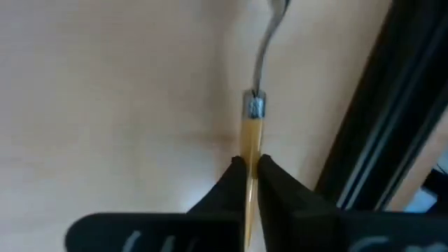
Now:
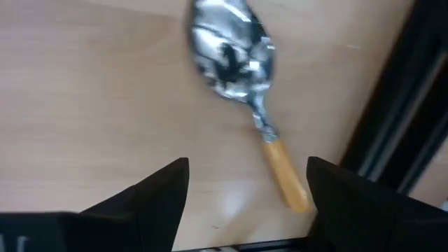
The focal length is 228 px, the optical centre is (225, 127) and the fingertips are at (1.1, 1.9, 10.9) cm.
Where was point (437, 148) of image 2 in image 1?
[429, 133]
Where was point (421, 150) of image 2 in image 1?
[412, 140]
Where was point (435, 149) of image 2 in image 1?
[427, 135]
